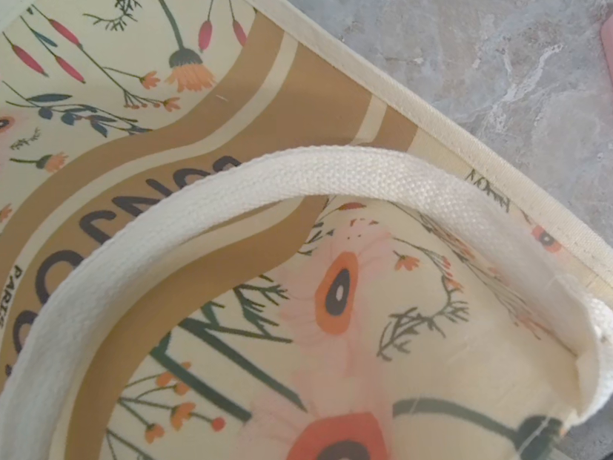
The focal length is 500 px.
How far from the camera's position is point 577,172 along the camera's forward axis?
0.398 metres

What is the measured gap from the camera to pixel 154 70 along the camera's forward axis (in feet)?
1.126

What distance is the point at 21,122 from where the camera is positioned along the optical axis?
0.334 meters

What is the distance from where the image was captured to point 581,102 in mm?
419

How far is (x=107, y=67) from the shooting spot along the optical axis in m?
0.345

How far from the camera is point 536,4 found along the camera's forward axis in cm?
44.6

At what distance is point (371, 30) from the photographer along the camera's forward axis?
1.388 feet

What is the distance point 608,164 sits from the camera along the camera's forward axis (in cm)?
40.3
